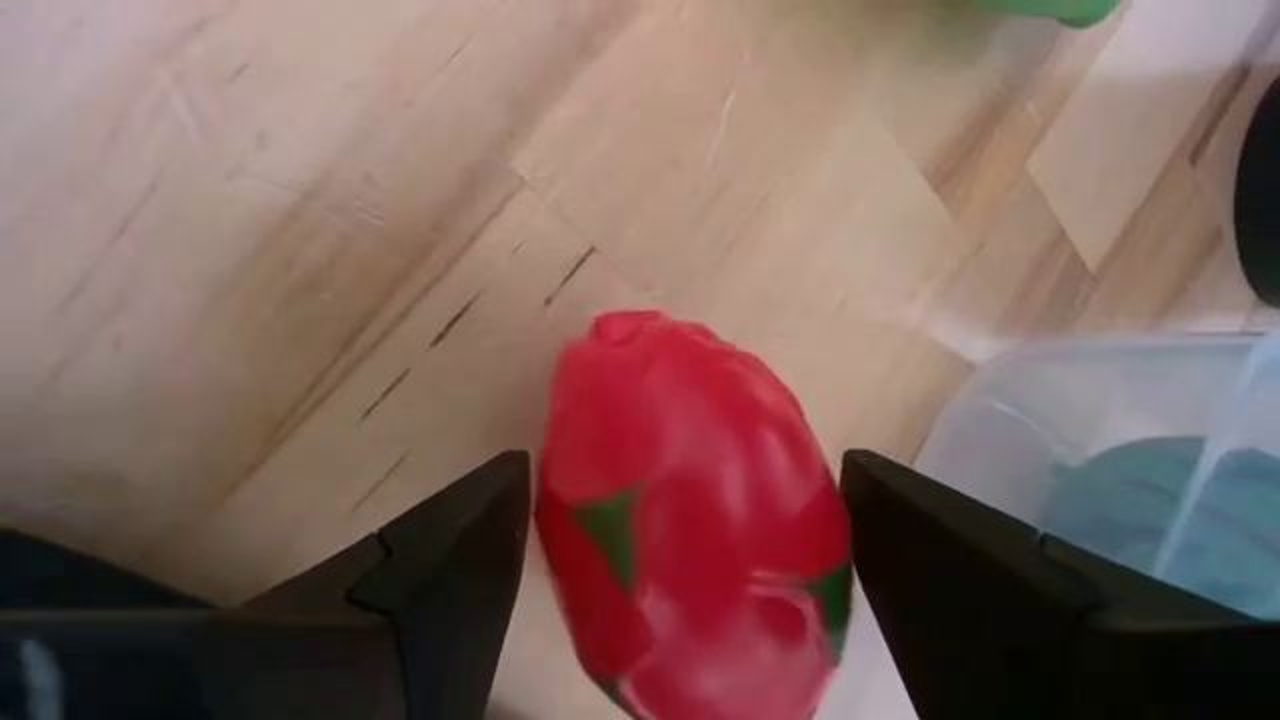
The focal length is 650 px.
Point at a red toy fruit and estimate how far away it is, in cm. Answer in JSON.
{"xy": [689, 523], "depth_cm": 8.5}
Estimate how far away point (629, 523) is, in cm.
8.6
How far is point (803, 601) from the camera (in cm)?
8.5
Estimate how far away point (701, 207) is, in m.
0.124
